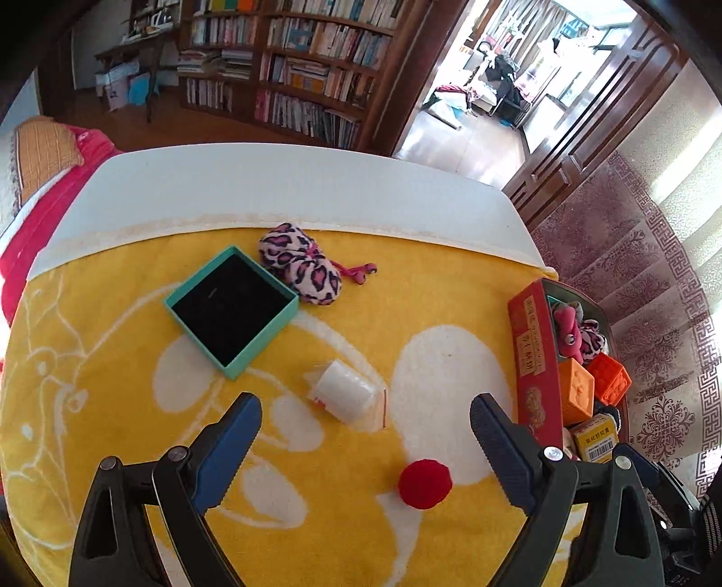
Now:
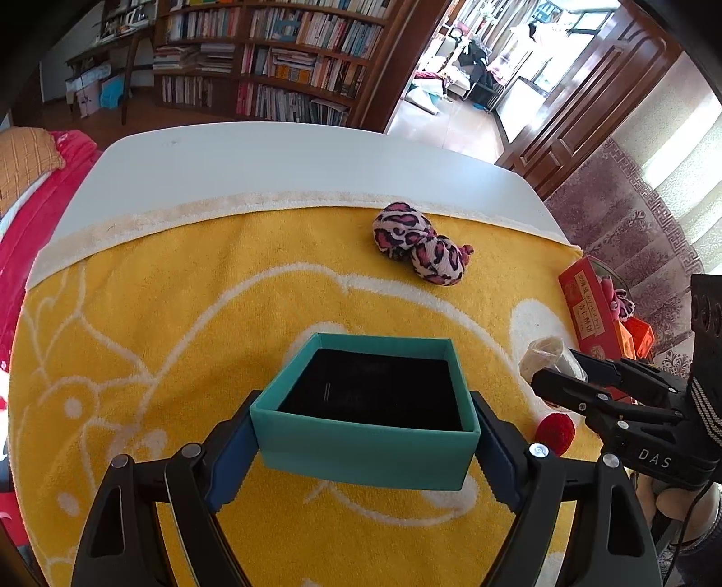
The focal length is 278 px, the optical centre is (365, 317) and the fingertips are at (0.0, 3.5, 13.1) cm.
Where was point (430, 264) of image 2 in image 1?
[292, 284]
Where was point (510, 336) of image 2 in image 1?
[398, 364]
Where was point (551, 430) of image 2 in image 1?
[416, 478]
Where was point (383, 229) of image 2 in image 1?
[261, 249]
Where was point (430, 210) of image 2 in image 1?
[340, 228]
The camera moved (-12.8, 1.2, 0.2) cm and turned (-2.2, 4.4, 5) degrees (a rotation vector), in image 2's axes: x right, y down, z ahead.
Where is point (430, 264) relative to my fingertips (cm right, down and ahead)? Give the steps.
Match in image 1: (292, 284)
Lens distortion: small
With the camera's turn undone = (292, 284) rotated by (2.2, -4.4, -5) degrees = (265, 280)
Shift in x = 265 − 430 = -165 px
Pixels from centre = 265 − 365 = -100 px
Depth = (focal length × move right − pixels from centre × move ahead) / shift = (278 × (-12.8) − (-100) × 0.2) / (-165) = (-3558.4 − (-20)) / (-165) = -3538.4 / (-165) = 21.4 cm
Right of the camera ≈ 5.2 cm
Down from the camera ≈ -4.2 cm
Offset = (right, down, depth) − fingertips = (5.2, -4.2, 21.4) − (0.0, 3.5, 13.1) = (5.2, -7.7, 8.3) cm
If I closed now, would that point be between the fingertips? no
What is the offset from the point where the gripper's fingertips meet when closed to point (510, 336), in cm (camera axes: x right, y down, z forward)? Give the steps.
Match in image 1: (398, 364)
Lens distortion: too large to triangulate
Depth ≈ 24.5 cm
Right of the camera ≈ 14.2 cm
Down from the camera ≈ 1.8 cm
Offset = (right, down, depth) − fingertips = (14.2, 1.8, 24.5) − (0.0, 3.5, 13.1) = (14.2, -1.7, 11.4) cm
If I closed now, would that point be between the fingertips? no
